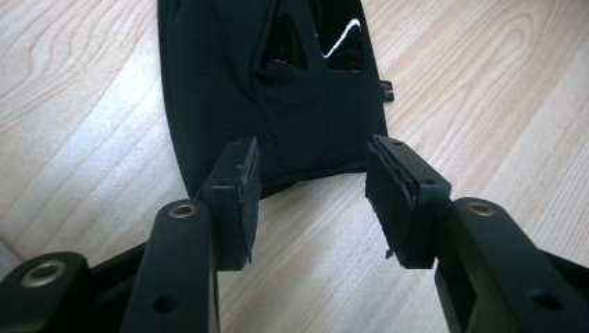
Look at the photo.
From this vantage point, how far off is the spot at pixel <435, 38>? Use inches. Leave out the unit.

6.6

How distant is the spot at pixel <268, 150> from the spot at pixel <250, 275>? Use inches. Leave out the unit.

2.1

Depth-wise, how much farther is the spot at pixel <250, 275> than the spot at pixel <410, 207>? Use inches. Leave out the unit.

2.0

Could you estimate how far the spot at pixel <40, 164> is from the camera? Use inches. Leave out the unit.

5.0

